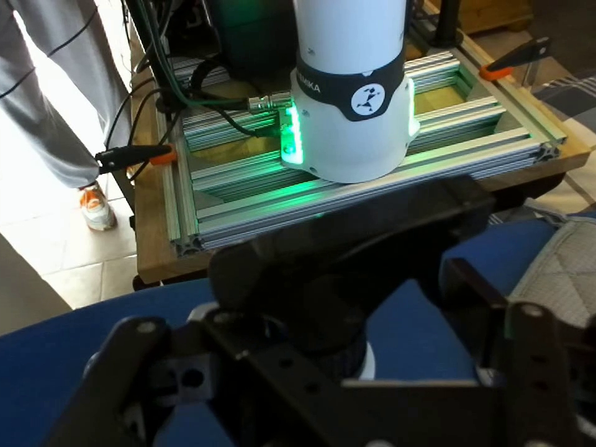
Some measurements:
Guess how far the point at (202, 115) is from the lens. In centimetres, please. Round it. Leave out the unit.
71
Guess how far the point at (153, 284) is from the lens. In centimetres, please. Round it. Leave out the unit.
61
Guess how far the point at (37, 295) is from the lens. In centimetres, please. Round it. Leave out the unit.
131
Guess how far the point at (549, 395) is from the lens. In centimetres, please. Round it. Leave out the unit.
9
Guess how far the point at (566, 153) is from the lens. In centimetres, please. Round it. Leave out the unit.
65
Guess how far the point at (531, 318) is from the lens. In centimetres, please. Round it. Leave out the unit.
12
